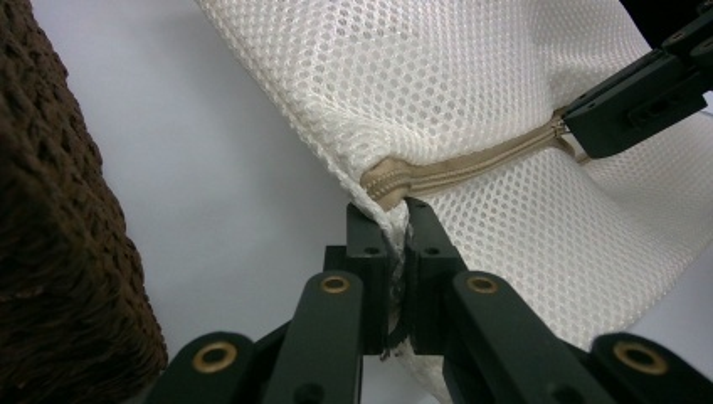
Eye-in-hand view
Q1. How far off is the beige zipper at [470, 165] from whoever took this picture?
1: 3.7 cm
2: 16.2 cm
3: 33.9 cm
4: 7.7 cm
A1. 2

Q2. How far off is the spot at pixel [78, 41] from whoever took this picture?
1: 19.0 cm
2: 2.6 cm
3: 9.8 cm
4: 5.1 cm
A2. 1

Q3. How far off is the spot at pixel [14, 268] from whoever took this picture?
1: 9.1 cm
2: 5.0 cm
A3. 2

